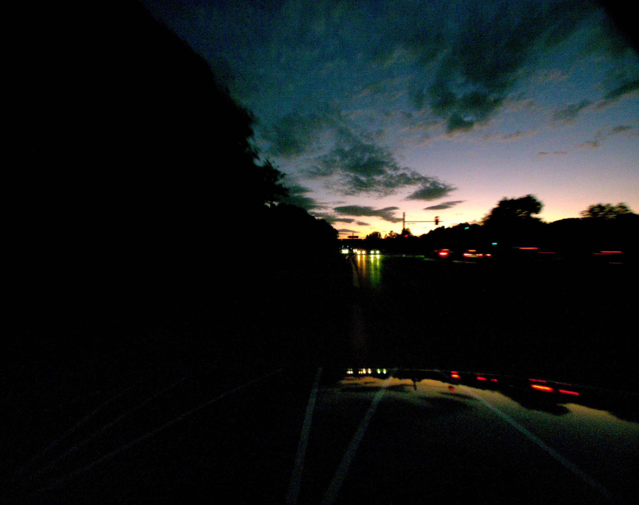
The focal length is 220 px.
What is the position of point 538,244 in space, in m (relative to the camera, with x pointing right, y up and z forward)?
(41.10, 1.92, 42.46)

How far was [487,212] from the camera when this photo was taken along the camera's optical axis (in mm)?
54334

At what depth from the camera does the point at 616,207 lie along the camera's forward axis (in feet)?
161

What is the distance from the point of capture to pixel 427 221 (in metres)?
35.4

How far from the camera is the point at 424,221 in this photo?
35.5 metres

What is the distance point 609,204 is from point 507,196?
30.7 meters

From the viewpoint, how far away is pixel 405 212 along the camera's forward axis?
117 ft

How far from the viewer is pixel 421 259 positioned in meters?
27.2

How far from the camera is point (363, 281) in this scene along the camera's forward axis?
11256 millimetres

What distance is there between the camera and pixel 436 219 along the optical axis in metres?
35.0

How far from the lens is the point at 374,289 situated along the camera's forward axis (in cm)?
901

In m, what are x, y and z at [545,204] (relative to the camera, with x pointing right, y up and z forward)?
(40.46, 9.14, 40.41)

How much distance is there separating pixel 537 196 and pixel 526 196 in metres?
1.73

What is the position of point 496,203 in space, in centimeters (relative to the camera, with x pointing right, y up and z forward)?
(4026, 1179, 5139)
